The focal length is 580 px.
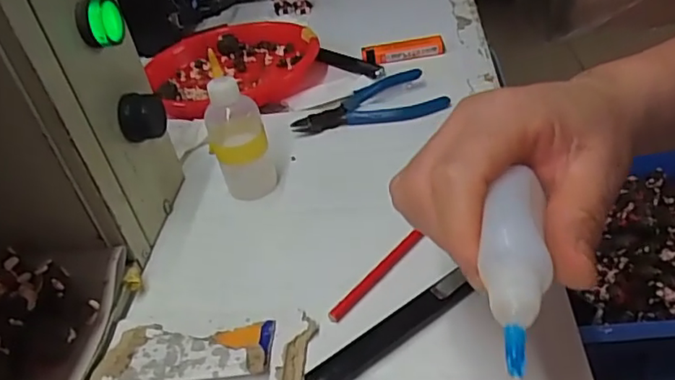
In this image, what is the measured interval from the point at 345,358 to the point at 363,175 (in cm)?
15.8

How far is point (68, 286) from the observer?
13.03 inches

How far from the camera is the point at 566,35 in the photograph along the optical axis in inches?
81.00

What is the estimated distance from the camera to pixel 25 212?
1.120 ft

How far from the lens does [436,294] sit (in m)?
0.317

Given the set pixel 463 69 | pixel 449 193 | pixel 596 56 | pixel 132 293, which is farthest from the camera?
pixel 596 56

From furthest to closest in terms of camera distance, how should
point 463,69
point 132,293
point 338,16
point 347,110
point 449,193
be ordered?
point 338,16, point 463,69, point 347,110, point 132,293, point 449,193

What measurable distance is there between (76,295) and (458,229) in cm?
23.1

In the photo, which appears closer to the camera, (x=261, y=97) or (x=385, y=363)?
(x=385, y=363)

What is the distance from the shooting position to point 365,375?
288 mm

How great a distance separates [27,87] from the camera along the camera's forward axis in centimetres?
28.7

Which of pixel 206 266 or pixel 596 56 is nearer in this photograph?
pixel 206 266

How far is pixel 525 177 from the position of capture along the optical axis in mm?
218

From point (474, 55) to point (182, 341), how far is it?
1.255 feet

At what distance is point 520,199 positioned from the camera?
0.690 ft

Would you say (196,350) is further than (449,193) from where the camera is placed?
Yes

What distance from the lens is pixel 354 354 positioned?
11.63 inches

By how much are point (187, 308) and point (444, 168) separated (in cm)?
19.9

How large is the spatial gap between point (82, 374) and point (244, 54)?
39.3cm

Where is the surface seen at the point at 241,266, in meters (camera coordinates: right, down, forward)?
(-0.061, 0.049, 0.369)

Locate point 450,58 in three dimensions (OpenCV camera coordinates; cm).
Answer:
(10.8, -12.6, 55.2)

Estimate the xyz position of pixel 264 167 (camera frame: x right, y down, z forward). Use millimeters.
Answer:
(-55, -17, 437)

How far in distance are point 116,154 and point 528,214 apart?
0.251 meters
